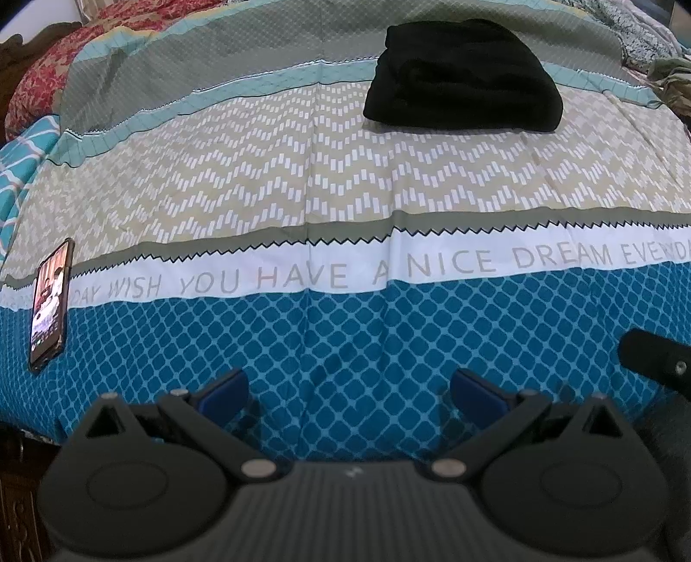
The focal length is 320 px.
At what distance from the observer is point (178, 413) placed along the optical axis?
8.0 cm

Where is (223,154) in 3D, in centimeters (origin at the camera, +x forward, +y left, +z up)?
(31.2, 14.2, 15.8)

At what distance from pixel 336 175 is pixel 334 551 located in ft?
0.893

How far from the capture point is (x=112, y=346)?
0.664ft

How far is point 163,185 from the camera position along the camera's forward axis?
296mm

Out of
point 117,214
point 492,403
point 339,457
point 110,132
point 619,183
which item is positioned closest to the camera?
point 492,403

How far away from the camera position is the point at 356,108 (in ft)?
1.093

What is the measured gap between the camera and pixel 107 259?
25.6 centimetres

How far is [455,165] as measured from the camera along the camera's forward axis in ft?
0.840

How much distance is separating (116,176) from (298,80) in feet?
0.973

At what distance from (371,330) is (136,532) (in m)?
0.167

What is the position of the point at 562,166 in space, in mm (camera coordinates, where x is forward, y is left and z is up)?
(246, -203, 127)

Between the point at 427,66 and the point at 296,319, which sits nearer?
the point at 296,319

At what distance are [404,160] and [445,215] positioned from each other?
0.074 metres

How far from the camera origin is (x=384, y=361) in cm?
18.3

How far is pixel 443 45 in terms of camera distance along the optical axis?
0.273 meters

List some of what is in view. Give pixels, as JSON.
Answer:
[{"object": "phone", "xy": [50, 303]}]

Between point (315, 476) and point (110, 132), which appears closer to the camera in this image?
point (315, 476)
